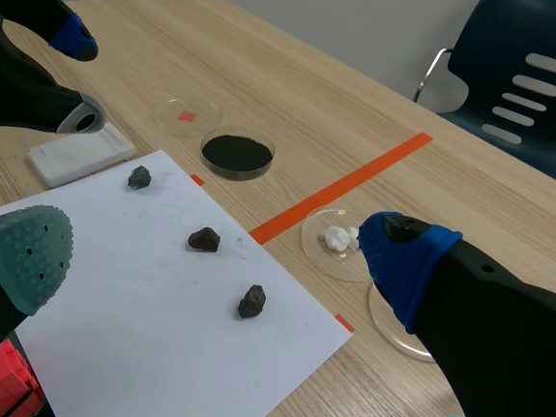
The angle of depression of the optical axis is 45 degrees.
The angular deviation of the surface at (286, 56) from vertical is 90 degrees.
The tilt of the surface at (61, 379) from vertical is 89 degrees.
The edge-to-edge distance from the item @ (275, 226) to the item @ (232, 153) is 5 centimeters.
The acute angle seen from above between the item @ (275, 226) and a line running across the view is 43 degrees.
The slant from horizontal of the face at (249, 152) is 1 degree.
